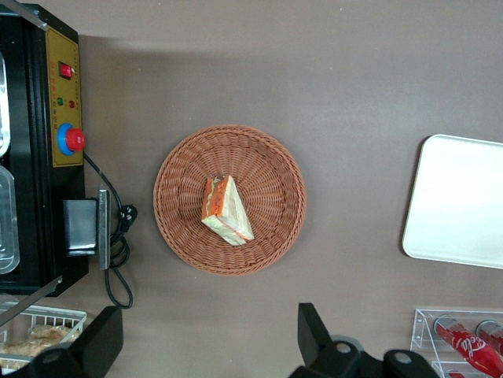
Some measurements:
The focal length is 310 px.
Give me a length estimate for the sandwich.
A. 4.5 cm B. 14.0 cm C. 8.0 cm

B.

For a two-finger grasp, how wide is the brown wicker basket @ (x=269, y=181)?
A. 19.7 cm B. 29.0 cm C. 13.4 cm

B.

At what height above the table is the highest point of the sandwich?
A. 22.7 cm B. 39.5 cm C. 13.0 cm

C.

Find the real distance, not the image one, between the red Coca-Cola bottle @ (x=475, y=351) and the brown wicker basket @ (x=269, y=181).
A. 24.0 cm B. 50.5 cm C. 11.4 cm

B.

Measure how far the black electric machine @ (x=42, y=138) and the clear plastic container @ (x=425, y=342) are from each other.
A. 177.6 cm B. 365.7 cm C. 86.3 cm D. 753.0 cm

C.

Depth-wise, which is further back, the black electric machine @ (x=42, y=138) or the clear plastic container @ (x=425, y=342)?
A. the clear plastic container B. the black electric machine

A.

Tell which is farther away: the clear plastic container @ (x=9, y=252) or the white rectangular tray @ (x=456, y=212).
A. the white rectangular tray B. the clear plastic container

A.

